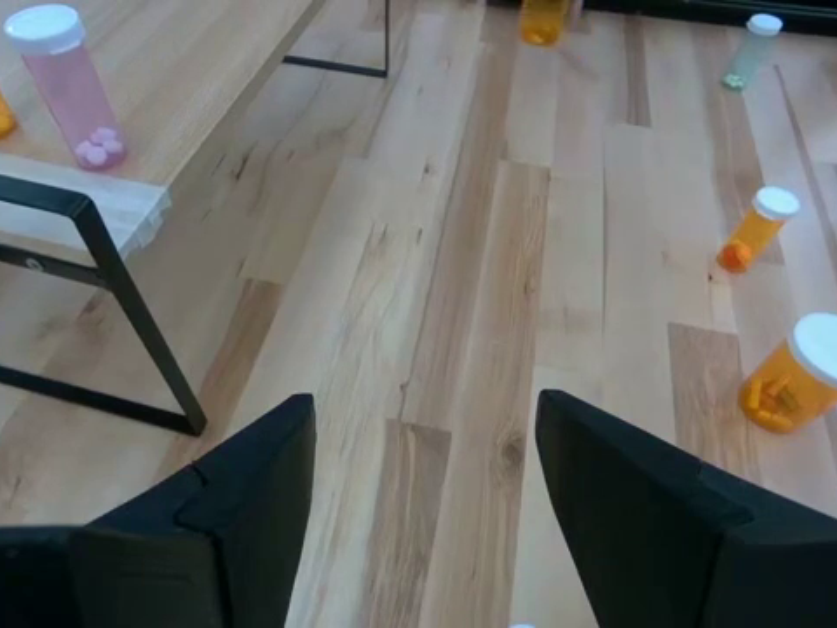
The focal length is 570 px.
If sunlight bounced off a mirror at the small pink bottle at x=44, y=28 and landed on the orange medicine bottle at x=776, y=203, which way in the frame would the reflected light travel, left or right?
A. left B. right
Answer: B. right
Would a gripper moving from the orange medicine bottle at x=776, y=203 to the small pink bottle at x=44, y=28 need to go leftward in the frame?
A. yes B. no
Answer: A. yes
Advising a photographer using on-camera flash on two matching objects: which risks being underexposed, the orange medicine bottle at x=776, y=203 or the small pink bottle at x=44, y=28?
A. the small pink bottle B. the orange medicine bottle
Answer: B. the orange medicine bottle
